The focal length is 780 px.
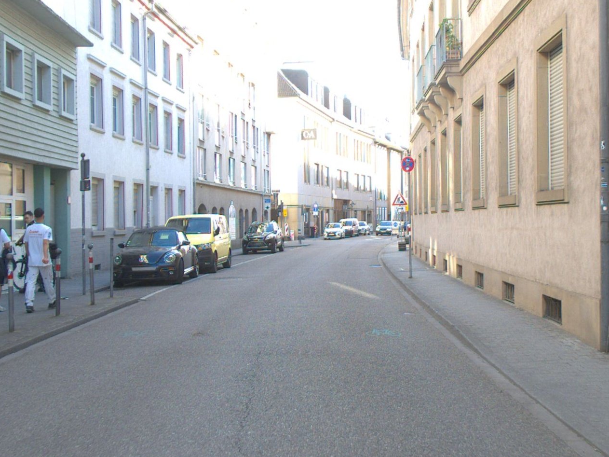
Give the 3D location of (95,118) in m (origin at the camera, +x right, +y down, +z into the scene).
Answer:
(-6.79, -3.40, 25.49)

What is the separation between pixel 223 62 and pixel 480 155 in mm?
29166

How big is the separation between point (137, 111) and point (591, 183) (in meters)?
22.9

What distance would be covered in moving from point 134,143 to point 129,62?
109 inches

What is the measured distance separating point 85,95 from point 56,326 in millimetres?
13676

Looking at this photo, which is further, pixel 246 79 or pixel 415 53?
pixel 246 79

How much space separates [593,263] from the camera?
377 inches

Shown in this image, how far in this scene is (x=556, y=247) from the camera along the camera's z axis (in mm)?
11094

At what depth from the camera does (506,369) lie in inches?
330

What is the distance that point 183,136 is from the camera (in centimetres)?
3635

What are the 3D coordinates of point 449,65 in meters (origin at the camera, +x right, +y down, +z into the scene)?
(3.47, -3.72, 18.53)

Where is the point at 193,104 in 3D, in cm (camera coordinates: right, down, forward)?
(-540, -571, 3782)

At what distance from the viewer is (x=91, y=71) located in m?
24.4

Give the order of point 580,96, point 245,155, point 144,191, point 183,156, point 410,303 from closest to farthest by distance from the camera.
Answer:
point 580,96, point 410,303, point 144,191, point 183,156, point 245,155

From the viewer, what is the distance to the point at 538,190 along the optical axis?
12.0 m

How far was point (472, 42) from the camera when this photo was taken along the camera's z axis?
17475 mm

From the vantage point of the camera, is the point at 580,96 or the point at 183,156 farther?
the point at 183,156

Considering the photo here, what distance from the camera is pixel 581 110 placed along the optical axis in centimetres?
989

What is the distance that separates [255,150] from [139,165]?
2480 centimetres

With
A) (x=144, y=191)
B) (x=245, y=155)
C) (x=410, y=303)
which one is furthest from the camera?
(x=245, y=155)

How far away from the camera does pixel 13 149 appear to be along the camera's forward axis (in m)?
17.8

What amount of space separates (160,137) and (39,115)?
514 inches

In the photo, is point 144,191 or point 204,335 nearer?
point 204,335
